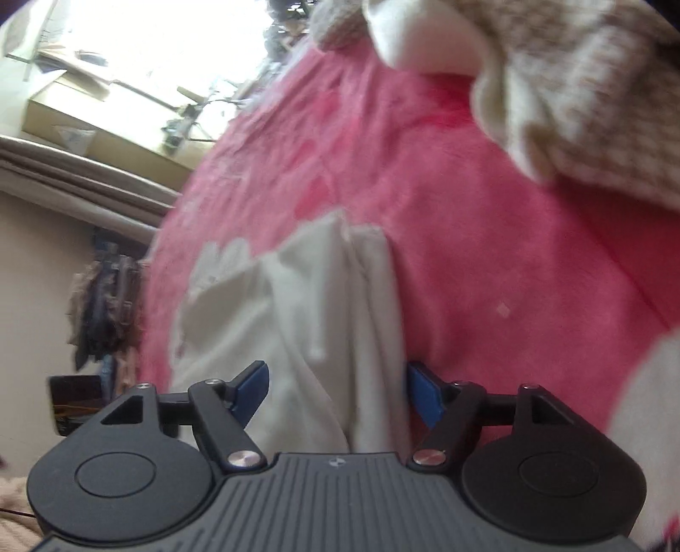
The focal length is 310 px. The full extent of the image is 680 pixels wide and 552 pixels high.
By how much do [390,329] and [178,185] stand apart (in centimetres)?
209.6

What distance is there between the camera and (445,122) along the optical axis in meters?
0.185

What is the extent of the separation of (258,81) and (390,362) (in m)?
3.219

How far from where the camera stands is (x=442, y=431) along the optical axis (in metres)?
0.067

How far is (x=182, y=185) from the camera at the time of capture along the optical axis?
5.980 feet

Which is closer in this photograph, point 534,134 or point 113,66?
point 534,134

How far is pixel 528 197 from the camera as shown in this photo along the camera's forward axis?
0.132 metres

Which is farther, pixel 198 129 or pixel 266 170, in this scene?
pixel 198 129

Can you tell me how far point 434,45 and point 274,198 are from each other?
228 millimetres

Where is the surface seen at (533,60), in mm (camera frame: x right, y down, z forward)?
(88, -105, 94)

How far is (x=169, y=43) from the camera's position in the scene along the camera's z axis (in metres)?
1.961

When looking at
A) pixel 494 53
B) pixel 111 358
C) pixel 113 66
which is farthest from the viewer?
pixel 113 66

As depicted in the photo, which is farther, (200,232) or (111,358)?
(111,358)

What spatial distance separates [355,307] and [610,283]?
12.3cm

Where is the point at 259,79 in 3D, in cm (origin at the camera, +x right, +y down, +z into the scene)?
(-77.9, -204.6, 250.0)

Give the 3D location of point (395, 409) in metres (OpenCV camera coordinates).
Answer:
(0.025, 0.054, 0.132)

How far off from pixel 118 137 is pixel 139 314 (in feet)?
5.277

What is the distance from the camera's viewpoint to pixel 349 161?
25.1 cm

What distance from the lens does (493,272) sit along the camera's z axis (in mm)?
137

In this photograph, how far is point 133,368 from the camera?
0.587 m

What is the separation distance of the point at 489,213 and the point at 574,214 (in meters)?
0.046

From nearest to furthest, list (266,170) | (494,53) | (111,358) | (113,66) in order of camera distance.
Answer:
(494,53)
(266,170)
(111,358)
(113,66)

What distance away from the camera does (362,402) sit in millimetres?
133
